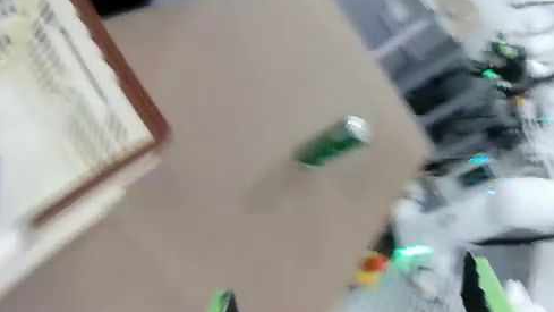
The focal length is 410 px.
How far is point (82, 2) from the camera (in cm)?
30.4
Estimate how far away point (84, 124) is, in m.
0.38
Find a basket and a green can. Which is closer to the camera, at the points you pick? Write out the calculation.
Basket: at (97, 70), depth: about 32.4 cm
Green can: at (333, 141), depth: about 67.3 cm
Comparison: 32.4 < 67.3
Closer to the camera: basket
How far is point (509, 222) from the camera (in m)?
0.82
